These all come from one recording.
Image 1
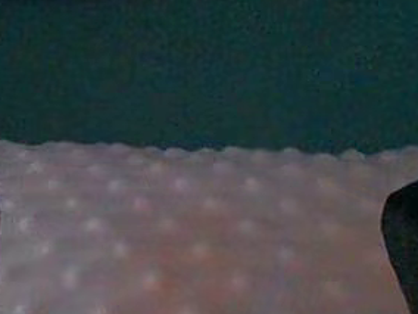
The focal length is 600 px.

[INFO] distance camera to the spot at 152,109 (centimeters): 39
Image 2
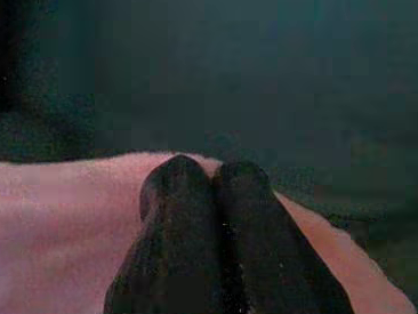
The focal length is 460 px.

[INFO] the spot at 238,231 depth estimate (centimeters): 7
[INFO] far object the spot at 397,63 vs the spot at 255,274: spot at 397,63
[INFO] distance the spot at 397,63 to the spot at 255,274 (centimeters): 47
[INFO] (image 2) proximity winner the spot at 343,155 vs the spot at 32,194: spot at 32,194
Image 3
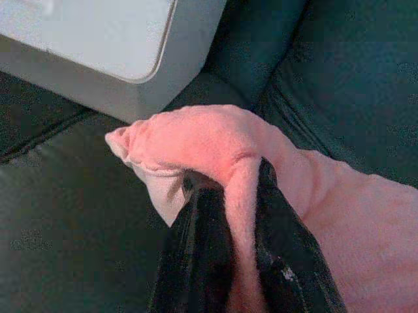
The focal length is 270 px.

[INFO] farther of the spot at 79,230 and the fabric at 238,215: spot at 79,230
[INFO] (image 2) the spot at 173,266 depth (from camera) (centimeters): 6
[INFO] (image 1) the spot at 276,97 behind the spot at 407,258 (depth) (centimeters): 28
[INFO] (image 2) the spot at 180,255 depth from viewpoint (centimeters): 6
